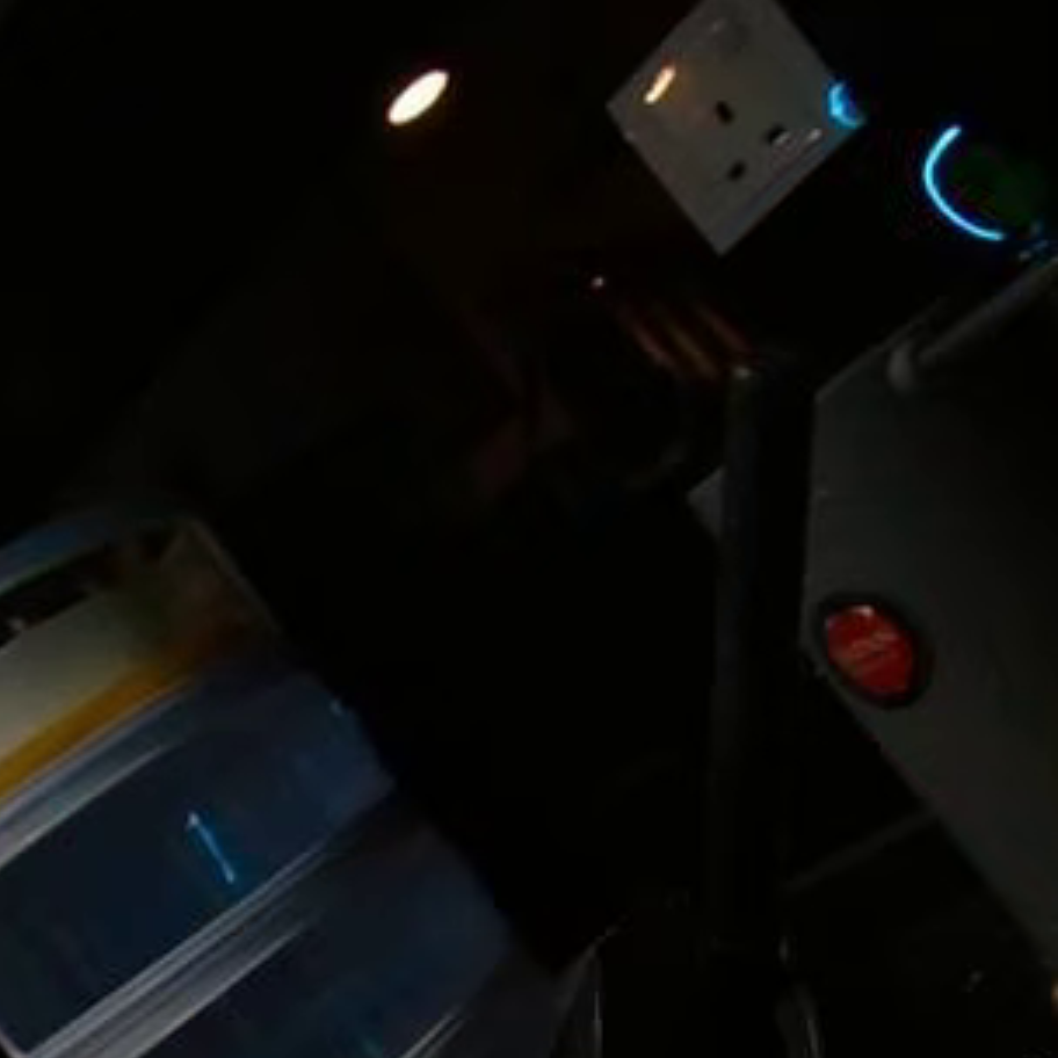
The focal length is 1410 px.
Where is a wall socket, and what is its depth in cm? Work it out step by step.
Pixel: (732, 113)
Opposite edges: (654, 169), (808, 43)
Span in pixels = √((808 - 654)² + (169 - 43)²) = 199 px
Physical span ≈ 7.9 cm
Distance from the camera = focal length × physical span / span in pixels = 1410 × 7.9 / 199 = 56.0 cm
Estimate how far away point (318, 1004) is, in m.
0.652
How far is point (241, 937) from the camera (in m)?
0.627
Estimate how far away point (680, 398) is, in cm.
64.1
